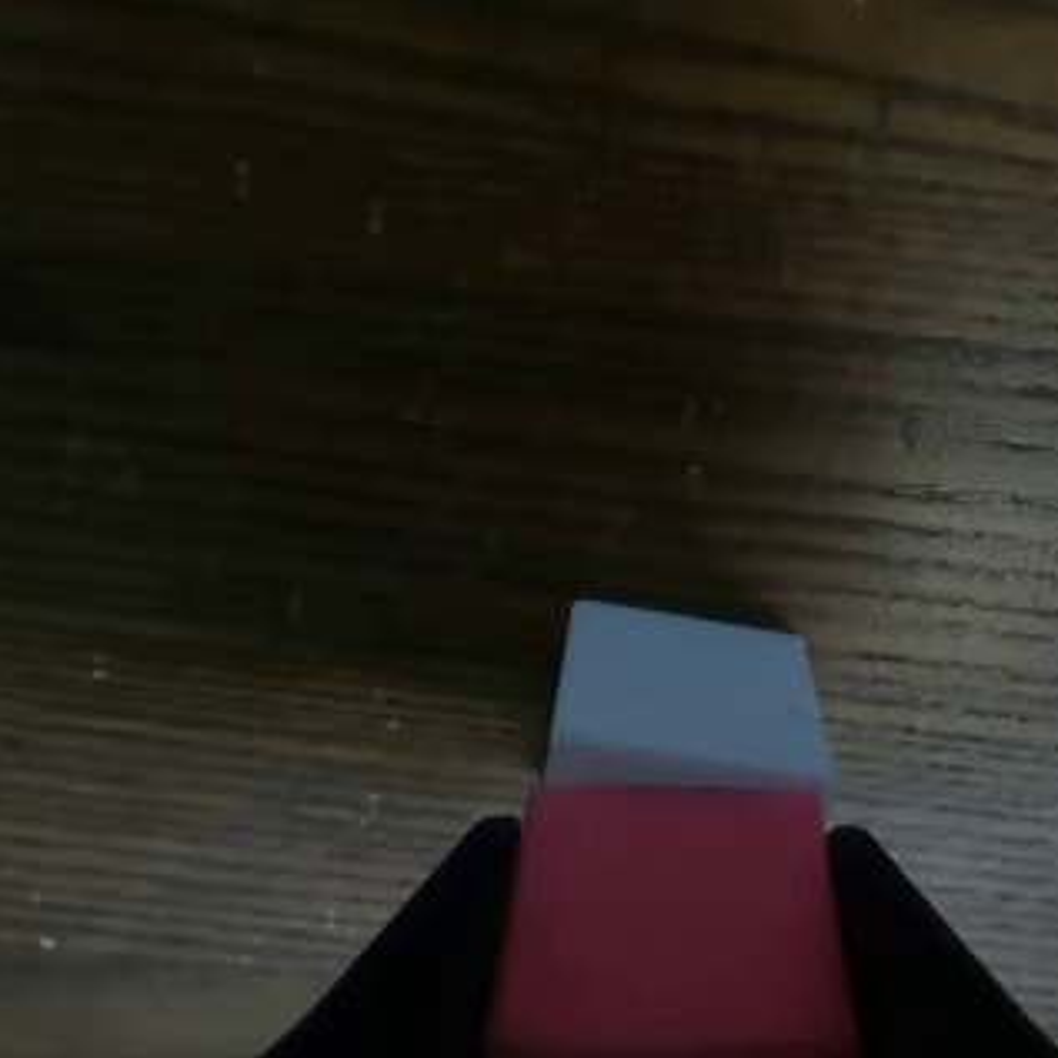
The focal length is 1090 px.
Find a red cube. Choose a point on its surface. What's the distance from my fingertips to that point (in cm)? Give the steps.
Where the fingertips would meet: at (660, 890), depth: about 9.6 cm
Red cube: at (669, 976), depth: about 7.1 cm
Forward = object depth - fingertip depth = 7.1 - 9.6 = -2.5 cm
Right of the fingertips: about 0.1 cm
Down from the fingertips: about -0.4 cm
Total distance = sqrt(forward^2 + right^2 + down^2) = sqrt((-2.5)^2 + 0.1^2 + (-0.4)^2) = 2.5 cm
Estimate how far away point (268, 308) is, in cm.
10.7
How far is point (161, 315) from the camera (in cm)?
10.8
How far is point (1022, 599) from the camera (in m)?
0.119
